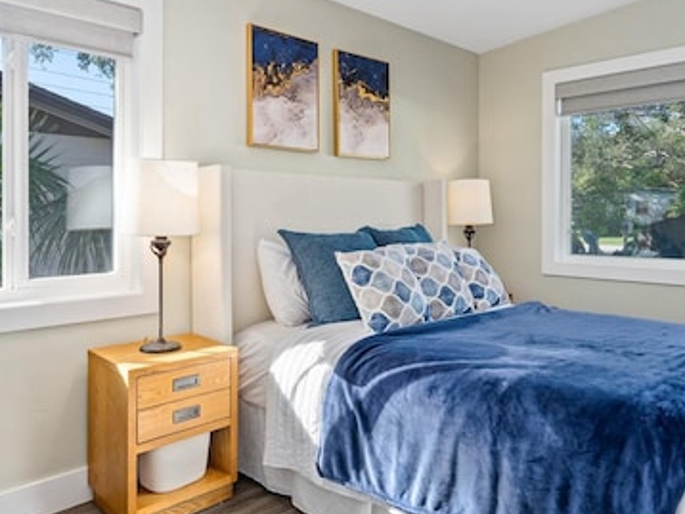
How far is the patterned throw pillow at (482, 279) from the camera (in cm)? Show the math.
Edge pixels: (470, 248), (494, 308)
Actual span ≈ 33.6 cm
Span in the image = √((494 − 470)² + (308 − 248)²) = 65 px
Focal length ≈ 590 px
Distance = focal length × actual span ÷ span in the image = 590 × 33.6 ÷ 65 = 305.0 cm
